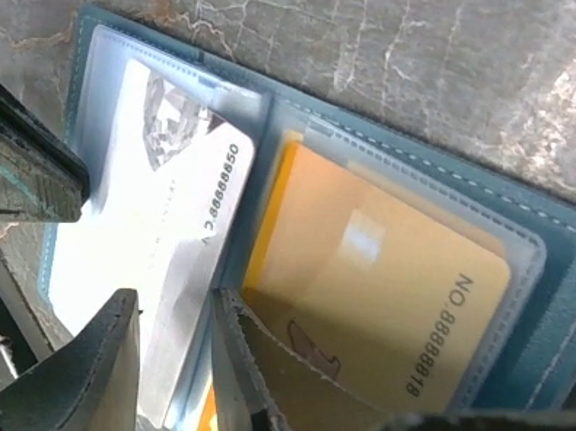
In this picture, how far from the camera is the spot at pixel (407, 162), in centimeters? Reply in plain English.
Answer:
Along the camera's viewing axis, the spot at pixel (407, 162) is 12.1 centimeters out.
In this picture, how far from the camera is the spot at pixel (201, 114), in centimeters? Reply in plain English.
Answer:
Along the camera's viewing axis, the spot at pixel (201, 114) is 14.5 centimeters out.
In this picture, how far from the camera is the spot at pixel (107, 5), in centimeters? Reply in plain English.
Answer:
Along the camera's viewing axis, the spot at pixel (107, 5) is 18.4 centimeters out.
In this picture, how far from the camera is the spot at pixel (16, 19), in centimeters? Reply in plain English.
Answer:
Along the camera's viewing axis, the spot at pixel (16, 19) is 22.5 centimeters out.
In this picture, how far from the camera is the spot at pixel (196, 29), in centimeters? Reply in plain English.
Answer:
Along the camera's viewing axis, the spot at pixel (196, 29) is 16.0 centimeters out.
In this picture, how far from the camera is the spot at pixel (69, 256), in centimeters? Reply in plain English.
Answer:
Along the camera's viewing axis, the spot at pixel (69, 256) is 19.5 centimeters out.
